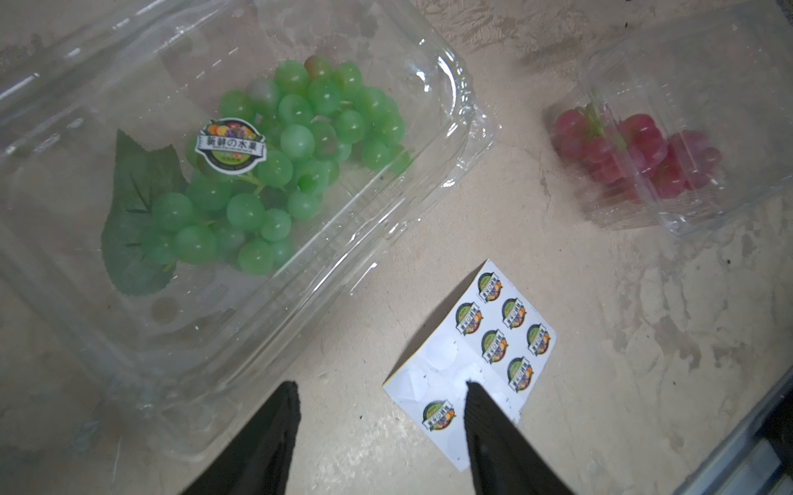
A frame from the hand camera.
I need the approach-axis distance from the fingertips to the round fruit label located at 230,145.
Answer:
Around 4.8 centimeters to go.
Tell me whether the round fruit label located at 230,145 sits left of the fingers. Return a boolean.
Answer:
true
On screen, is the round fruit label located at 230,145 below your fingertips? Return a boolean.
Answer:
False.
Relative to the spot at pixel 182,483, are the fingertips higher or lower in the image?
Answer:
The fingertips are higher in the image.
